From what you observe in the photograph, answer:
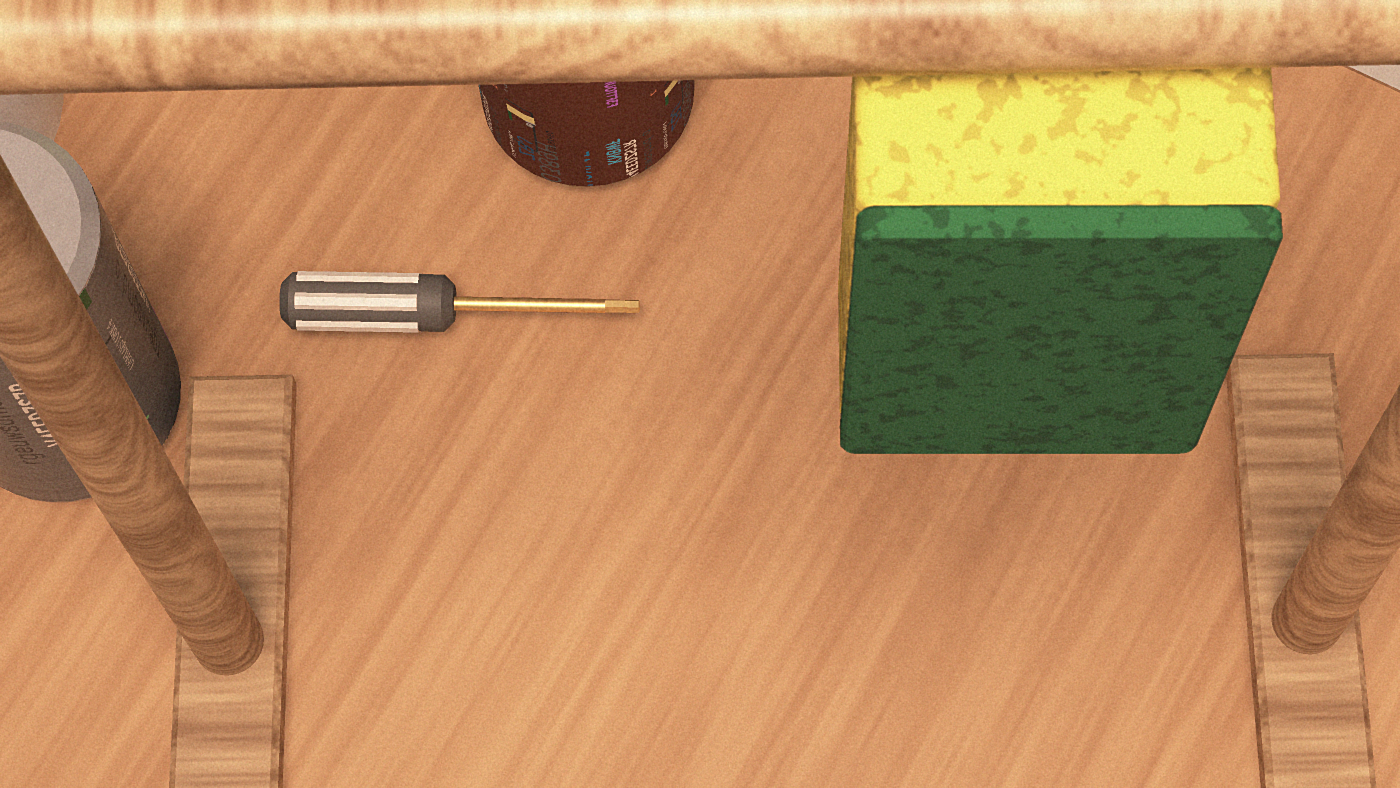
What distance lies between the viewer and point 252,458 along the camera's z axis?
84.6cm

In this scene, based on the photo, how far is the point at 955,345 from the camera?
53.2 centimetres

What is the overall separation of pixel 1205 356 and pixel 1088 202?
5.9cm

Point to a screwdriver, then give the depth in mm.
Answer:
(403, 302), 856 mm

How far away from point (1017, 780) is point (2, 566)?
29.4cm

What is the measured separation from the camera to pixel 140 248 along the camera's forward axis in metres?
0.88

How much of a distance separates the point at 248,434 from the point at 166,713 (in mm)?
82

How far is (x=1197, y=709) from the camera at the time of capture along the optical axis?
2.715 ft

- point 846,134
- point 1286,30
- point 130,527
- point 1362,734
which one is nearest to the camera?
point 1286,30

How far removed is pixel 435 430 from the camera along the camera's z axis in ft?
2.82

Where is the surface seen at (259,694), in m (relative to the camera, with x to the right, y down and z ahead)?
(-0.122, 0.083, 0.821)

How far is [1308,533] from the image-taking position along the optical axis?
83.3 cm

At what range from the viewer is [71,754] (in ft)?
2.72

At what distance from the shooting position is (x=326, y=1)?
47.9cm

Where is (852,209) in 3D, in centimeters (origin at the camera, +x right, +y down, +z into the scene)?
(2.6, -3.2, 51.0)

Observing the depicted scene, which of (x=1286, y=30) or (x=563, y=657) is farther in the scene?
(x=563, y=657)

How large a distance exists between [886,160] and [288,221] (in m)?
0.42

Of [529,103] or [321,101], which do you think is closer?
[529,103]
